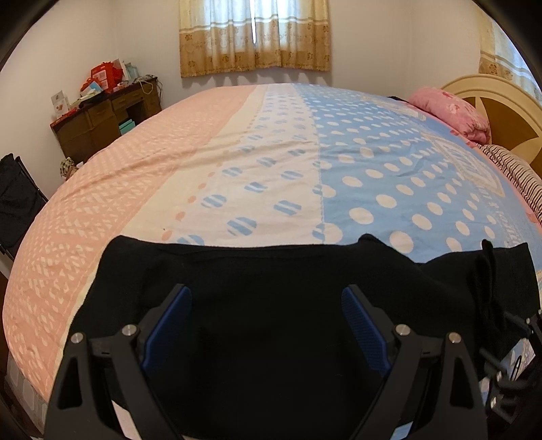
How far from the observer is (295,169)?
0.983 ft

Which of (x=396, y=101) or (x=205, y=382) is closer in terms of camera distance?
(x=205, y=382)

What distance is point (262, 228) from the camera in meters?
0.215

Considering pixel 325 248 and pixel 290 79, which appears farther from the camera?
pixel 290 79

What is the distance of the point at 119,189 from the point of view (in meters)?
0.272

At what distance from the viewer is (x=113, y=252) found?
151 millimetres

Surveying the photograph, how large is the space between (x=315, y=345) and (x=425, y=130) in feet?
2.750

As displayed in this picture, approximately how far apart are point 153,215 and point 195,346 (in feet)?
0.560

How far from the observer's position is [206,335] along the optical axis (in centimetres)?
12.7

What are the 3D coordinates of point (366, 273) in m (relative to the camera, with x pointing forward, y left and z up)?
(0.150, -0.081, -0.034)

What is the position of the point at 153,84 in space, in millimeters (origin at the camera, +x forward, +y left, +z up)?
(1648, 1243, 1642)

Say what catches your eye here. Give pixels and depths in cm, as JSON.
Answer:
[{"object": "bed", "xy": [236, 162], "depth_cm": 31.8}, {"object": "pants", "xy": [271, 304], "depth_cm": 14.2}]

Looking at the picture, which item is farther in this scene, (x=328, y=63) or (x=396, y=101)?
(x=328, y=63)

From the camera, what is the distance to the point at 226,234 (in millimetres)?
209

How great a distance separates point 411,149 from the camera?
14.84 inches

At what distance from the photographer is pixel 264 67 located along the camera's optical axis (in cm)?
163.1

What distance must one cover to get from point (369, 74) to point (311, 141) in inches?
84.94

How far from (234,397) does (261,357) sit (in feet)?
0.111
